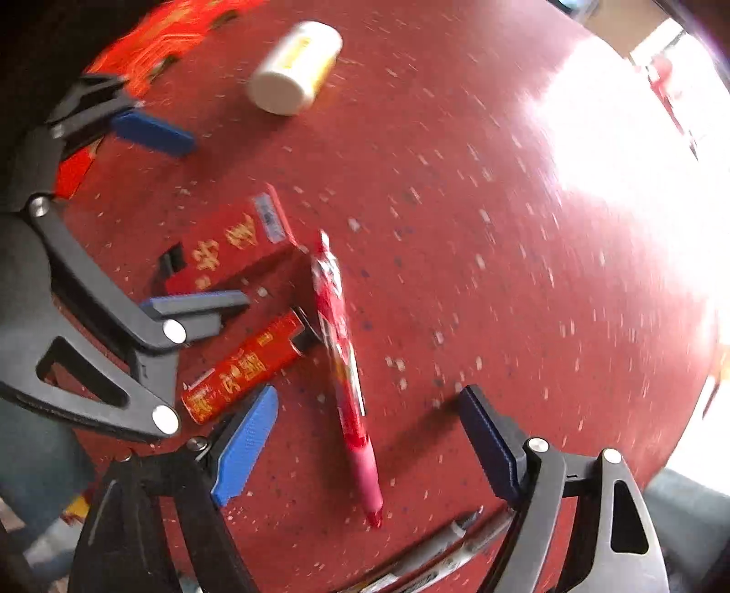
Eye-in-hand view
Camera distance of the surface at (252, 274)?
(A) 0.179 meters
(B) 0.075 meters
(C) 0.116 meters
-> C
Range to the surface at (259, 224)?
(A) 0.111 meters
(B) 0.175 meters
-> A
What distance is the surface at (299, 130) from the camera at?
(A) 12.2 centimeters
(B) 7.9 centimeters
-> A
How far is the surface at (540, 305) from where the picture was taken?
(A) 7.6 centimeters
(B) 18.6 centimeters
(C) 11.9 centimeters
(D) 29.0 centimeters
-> C
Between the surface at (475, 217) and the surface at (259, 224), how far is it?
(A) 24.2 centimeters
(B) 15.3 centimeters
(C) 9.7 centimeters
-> C
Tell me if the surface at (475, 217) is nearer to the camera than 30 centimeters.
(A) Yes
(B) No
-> A
